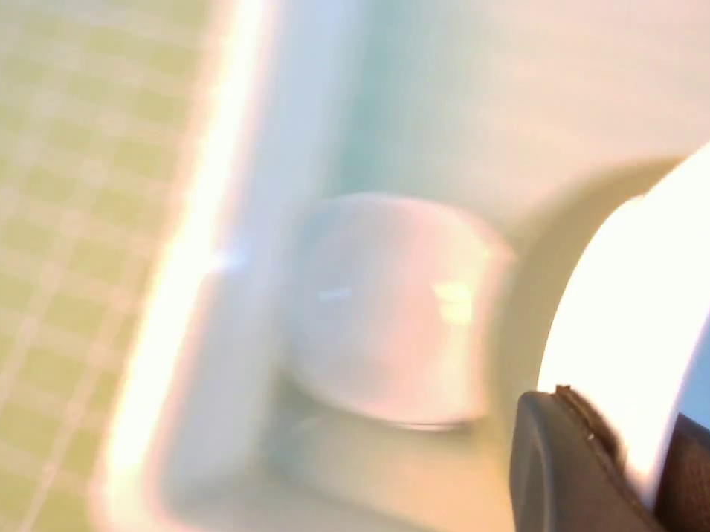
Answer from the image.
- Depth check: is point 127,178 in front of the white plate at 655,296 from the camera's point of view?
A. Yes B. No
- B.
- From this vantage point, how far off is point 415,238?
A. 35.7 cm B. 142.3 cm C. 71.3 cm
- A.
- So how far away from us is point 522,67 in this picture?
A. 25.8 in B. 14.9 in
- B.
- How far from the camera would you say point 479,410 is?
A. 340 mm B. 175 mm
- A.
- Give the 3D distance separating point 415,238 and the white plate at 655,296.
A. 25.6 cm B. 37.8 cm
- A.
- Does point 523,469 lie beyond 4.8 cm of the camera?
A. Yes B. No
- A.
